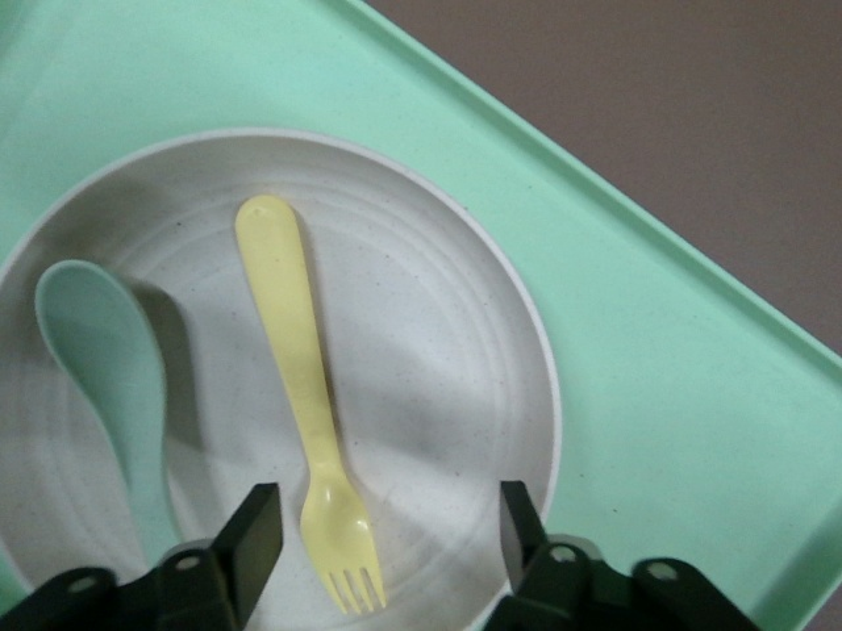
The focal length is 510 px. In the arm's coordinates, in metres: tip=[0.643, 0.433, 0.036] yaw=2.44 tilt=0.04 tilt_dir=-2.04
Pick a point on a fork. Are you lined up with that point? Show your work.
Fork: pixel (337, 535)
Going straight down, the gripper lands at: (396, 467)
Offset right in the image ≈ -0.022 m
Offset up in the image ≈ -0.025 m
Image right, in the arm's axes = (cos(yaw), sin(yaw)) = (cos(2.44), sin(2.44)) = (-0.764, 0.645)
Image up, in the arm's axes = (-sin(yaw), cos(yaw)) = (-0.645, -0.764)
Move = offset right × image right + offset up × image up = -0.022 × (-0.764, 0.645) + (-0.025) × (-0.645, -0.764) = (0.033, 0.005) m
New position = tip + move = (0.643, 0.433) + (0.033, 0.005) = (0.676, 0.438) m
Distance to move = √(0.033² + 0.005²) = 0.033 m
Lined up (within 0.02 m)? 0.033 ≥ 0.02, so no
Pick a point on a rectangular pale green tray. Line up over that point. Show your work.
Rectangular pale green tray: pixel (703, 401)
Going straight down, the gripper lands at: (396, 467)
Offset right in the image ≈ 0.119 m
Offset up in the image ≈ 0.023 m
Image right, in the arm's axes = (cos(yaw), sin(yaw)) = (cos(2.44), sin(2.44)) = (-0.764, 0.645)
Image up, in the arm's axes = (-sin(yaw), cos(yaw)) = (-0.645, -0.764)
Move = offset right × image right + offset up × image up = 0.119 × (-0.764, 0.645) + 0.023 × (-0.645, -0.764) = (-0.106, 0.059) m
New position = tip + move = (0.643, 0.433) + (-0.106, 0.059) = (0.537, 0.492) m
Distance to move = √((-0.106)² + 0.059²) = 0.121 m
Already lined up (within 0.02 m)? 0.121 ≥ 0.02, so no
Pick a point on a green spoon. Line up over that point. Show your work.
Green spoon: pixel (98, 334)
Going straight down, the gripper lands at: (396, 467)
Offset right in the image ≈ -0.096 m
Offset up in the image ≈ 0.054 m
Image right, in the arm's axes = (cos(yaw), sin(yaw)) = (cos(2.44), sin(2.44)) = (-0.764, 0.645)
Image up, in the arm's axes = (-sin(yaw), cos(yaw)) = (-0.645, -0.764)
Move = offset right × image right + offset up × image up = -0.096 × (-0.764, 0.645) + 0.054 × (-0.645, -0.764) = (0.039, -0.103) m
New position = tip + move = (0.643, 0.433) + (0.039, -0.103) = (0.682, 0.330) m
Distance to move = √(0.039² + (-0.103)²) = 0.110 m
Already lined up (within 0.02 m)? 0.110 ≥ 0.02, so no
